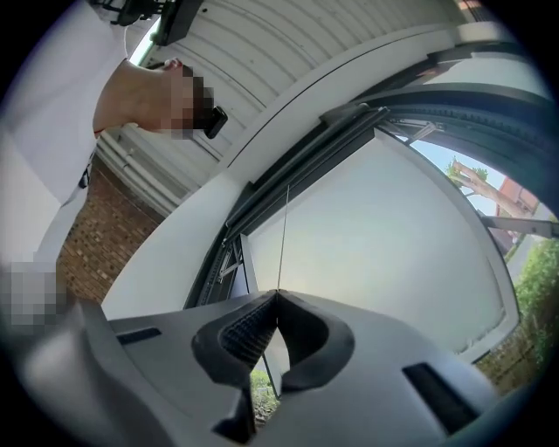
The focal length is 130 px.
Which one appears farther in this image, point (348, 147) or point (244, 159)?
point (244, 159)

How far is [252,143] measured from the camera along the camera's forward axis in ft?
3.642

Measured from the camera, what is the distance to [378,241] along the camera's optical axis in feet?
1.077

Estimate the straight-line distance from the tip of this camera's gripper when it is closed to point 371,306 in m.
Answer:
0.358

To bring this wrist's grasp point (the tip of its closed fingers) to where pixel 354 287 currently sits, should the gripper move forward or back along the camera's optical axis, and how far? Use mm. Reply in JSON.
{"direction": "forward", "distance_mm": 225}

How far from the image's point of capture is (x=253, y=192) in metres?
1.183

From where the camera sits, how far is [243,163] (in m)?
1.221

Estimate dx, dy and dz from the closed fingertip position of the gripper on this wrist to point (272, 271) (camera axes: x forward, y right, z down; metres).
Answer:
(0.435, -0.018, 0.147)

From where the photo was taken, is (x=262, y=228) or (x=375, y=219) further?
(x=262, y=228)

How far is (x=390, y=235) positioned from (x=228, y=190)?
1.040 m

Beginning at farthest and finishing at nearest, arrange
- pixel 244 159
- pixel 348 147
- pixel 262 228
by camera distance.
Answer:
pixel 244 159
pixel 262 228
pixel 348 147

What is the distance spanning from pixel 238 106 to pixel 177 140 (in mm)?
845

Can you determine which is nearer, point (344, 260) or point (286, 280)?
point (344, 260)

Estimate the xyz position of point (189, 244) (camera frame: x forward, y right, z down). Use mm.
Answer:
(530, -402, 91)

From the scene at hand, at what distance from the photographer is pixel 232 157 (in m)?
1.233

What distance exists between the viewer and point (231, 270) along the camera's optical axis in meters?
0.549

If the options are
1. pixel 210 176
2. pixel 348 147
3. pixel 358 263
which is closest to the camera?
pixel 358 263

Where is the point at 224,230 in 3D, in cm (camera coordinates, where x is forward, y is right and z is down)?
(67.0, -28.0, 3.3)

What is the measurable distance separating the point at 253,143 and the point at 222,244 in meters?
0.997

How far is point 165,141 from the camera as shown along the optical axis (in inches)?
47.02

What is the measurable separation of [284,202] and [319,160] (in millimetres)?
235

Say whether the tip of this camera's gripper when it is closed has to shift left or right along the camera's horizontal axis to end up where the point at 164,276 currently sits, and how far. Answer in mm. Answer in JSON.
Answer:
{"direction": "left", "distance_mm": 409}

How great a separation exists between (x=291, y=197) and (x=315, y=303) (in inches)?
21.11

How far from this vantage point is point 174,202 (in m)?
1.375

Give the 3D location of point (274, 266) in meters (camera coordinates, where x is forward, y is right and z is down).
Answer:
(0.543, -0.014, 0.177)

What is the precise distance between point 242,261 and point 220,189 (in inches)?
24.14

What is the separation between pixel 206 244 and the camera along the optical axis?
599 mm
